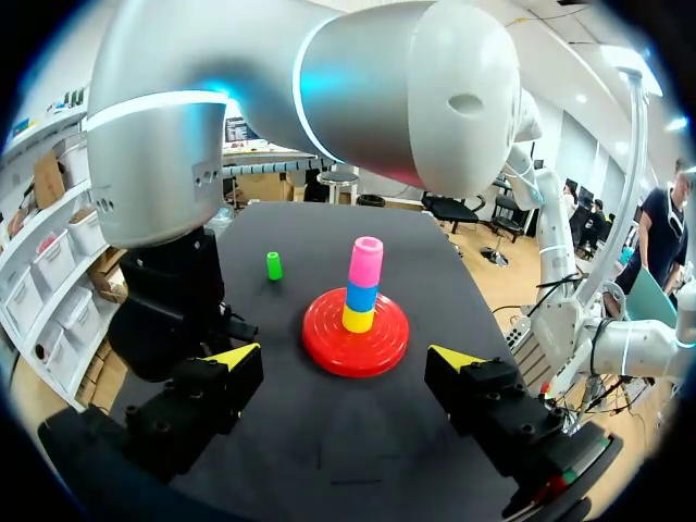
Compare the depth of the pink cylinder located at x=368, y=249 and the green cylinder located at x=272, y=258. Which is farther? The green cylinder
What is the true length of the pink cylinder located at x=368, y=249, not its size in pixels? 0.063 metres
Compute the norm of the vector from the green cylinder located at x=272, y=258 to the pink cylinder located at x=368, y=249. 0.247 metres
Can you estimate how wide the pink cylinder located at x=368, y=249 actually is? 0.037 metres
